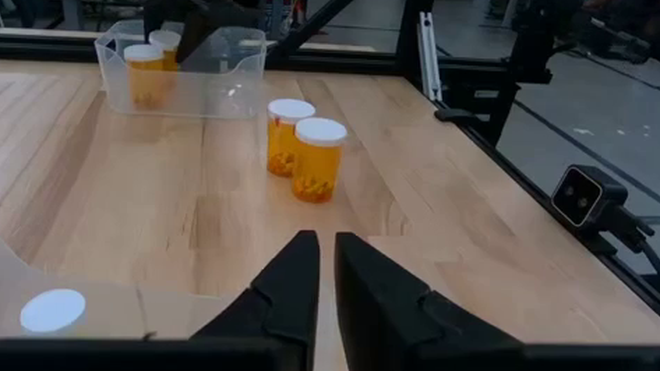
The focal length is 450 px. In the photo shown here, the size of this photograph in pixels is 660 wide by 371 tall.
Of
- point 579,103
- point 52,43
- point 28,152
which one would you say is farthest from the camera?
point 579,103

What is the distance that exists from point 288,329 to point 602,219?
421 millimetres

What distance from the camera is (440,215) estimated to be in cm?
43.4

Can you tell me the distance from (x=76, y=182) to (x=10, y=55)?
0.400m

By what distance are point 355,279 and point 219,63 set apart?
53.8 centimetres

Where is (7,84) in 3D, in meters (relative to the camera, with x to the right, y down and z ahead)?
(-0.429, -0.134, 0.560)

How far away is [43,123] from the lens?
483 mm

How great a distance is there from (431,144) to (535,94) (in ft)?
9.585

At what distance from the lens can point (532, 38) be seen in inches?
30.21

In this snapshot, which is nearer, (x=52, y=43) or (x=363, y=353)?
(x=363, y=353)

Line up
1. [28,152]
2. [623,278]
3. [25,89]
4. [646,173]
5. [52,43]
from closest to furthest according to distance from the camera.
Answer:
[623,278], [28,152], [25,89], [52,43], [646,173]

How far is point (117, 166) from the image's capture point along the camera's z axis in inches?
16.86

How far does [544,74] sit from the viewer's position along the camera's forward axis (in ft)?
2.632

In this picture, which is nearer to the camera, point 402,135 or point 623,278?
point 623,278

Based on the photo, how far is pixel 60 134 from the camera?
0.467 metres

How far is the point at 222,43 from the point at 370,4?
11.822 ft

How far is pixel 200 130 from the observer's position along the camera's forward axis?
1.703ft

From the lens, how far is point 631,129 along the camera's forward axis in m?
2.793

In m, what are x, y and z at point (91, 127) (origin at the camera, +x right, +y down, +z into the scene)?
(-0.271, -0.066, 0.489)

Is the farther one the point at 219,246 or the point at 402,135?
the point at 402,135

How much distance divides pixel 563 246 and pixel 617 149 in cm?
244.5

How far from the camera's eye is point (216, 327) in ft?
0.202

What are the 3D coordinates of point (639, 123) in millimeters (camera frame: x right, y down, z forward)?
(1876, -379, 2888)
